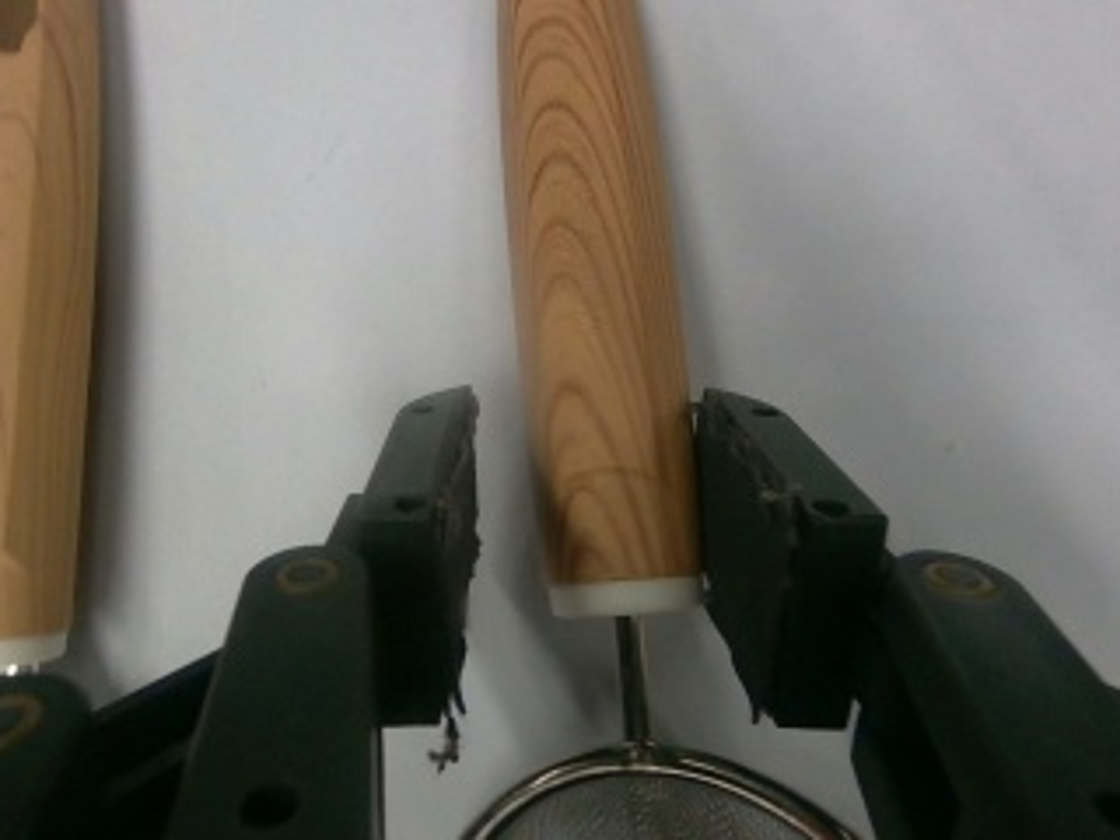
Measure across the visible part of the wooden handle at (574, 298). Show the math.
Real size ≈ 2.5 cm
Edge pixels: (517, 305), (677, 287)
Size in the image = √((677 - 517)² + (305 - 287)²) = 161 px
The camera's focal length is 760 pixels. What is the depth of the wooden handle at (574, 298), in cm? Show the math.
Distance from the camera = focal length × real size / size in the image = 760 × 2.5 / 161 = 11.8 cm
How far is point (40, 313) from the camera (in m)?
0.114
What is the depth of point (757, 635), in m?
0.077
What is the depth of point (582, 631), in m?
0.122
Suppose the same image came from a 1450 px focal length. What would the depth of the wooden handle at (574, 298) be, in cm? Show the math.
Distance from the camera = focal length × real size / size in the image = 1450 × 2.5 / 161 = 22.5 cm
